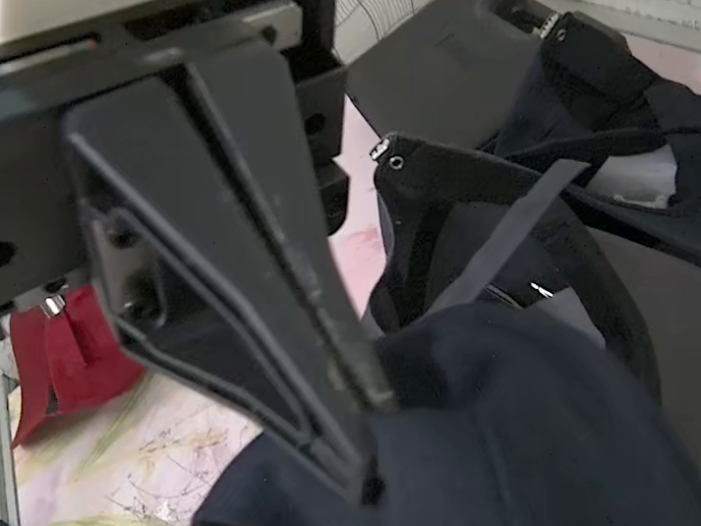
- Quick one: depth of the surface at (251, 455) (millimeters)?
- 137 millimeters
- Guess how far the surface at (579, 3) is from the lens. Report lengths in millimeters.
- 735 millimeters
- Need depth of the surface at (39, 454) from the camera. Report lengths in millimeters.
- 674 millimeters
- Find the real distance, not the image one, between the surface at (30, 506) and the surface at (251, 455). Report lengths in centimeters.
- 60.0 centimeters
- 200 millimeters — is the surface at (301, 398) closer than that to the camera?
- Yep
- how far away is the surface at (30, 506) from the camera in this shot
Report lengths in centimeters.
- 63.4 centimeters
